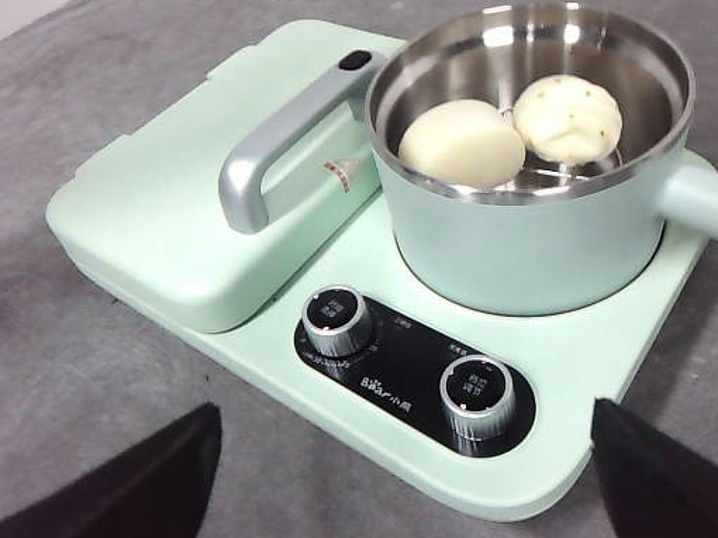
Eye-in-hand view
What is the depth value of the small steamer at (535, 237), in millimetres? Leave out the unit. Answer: 274
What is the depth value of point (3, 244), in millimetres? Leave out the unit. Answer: 535
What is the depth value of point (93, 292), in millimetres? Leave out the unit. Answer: 476
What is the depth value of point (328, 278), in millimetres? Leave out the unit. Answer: 363
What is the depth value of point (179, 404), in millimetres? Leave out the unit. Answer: 394
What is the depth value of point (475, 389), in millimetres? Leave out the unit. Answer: 276
